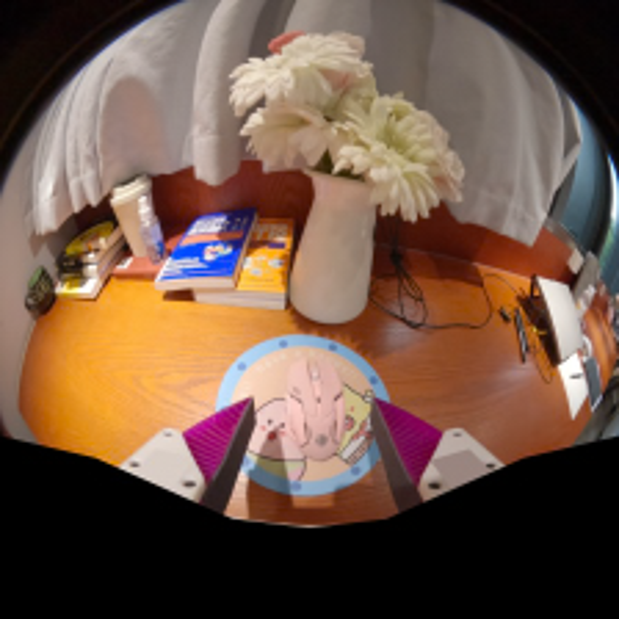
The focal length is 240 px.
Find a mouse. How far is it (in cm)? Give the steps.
Location: (313, 396)
Opposite edges: (288, 410), (344, 410)
Apparent size = 344 - 288 = 56 px
True size ≈ 5.9 cm
Distance from the camera = focal length · true size / apparent size = 240 · 5.9 / 56 = 25.3 cm
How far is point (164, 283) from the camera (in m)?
0.332
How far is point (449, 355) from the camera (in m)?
0.342
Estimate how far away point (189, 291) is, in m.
0.381
